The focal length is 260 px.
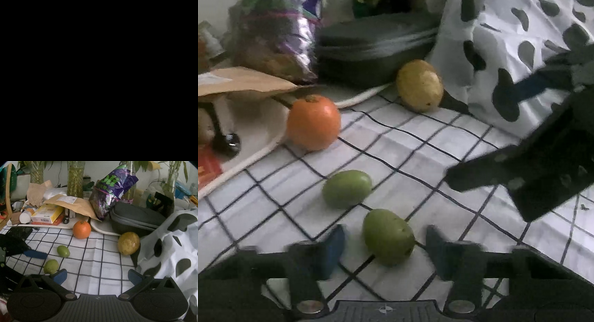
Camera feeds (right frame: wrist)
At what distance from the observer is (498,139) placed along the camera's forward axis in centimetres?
26.2

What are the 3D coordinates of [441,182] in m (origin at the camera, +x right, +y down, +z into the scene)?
(0.038, 0.018, 0.211)

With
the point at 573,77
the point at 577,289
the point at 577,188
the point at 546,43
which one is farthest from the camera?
the point at 546,43

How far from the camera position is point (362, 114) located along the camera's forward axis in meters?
0.285

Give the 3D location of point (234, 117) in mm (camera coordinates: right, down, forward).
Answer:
(-187, -53, 252)

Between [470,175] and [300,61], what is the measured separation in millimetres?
238

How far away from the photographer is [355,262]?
15.7cm

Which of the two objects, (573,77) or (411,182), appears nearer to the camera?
(573,77)

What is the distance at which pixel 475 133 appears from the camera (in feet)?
0.875

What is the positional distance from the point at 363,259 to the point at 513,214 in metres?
0.122

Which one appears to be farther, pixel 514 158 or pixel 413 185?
pixel 413 185

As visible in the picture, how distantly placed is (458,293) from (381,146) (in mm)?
188

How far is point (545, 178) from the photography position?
108 mm

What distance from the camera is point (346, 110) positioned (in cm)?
28.8

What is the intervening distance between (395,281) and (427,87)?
0.201 meters

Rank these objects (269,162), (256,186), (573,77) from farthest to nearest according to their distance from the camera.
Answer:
(269,162) → (256,186) → (573,77)

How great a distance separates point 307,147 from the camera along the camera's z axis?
0.225m

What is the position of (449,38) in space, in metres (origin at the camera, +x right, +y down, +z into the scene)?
(0.070, -0.158, 0.299)

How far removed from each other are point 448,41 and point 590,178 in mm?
261

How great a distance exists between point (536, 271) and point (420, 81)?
233 millimetres

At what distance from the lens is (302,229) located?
173mm

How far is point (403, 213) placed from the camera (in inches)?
7.40

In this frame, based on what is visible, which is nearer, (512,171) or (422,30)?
(512,171)
